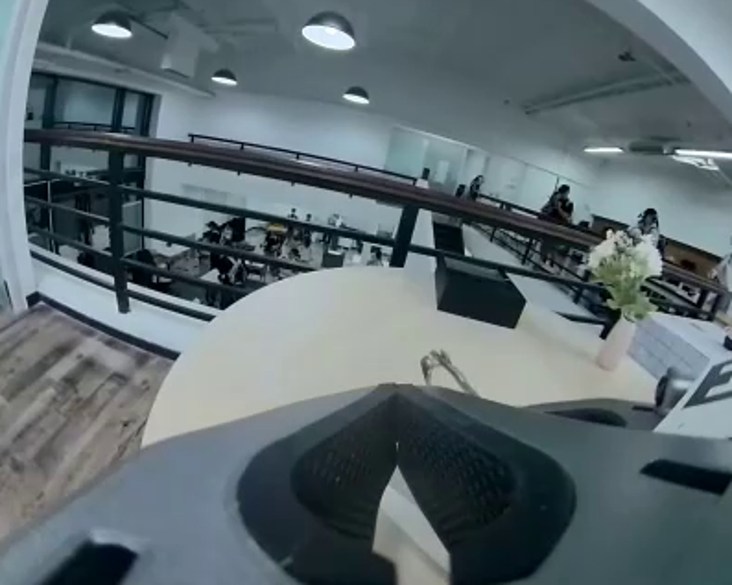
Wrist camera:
Is the spot at pixel 386,8 more distant from the camera than 5 m? -> No
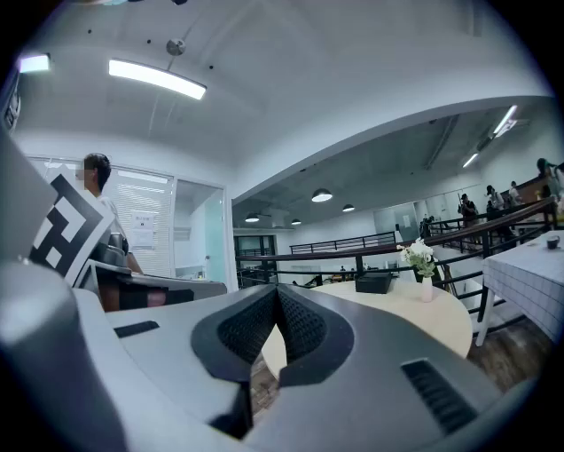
Is the spot at pixel 301,177 more distant from the camera than 3 m? -> Yes
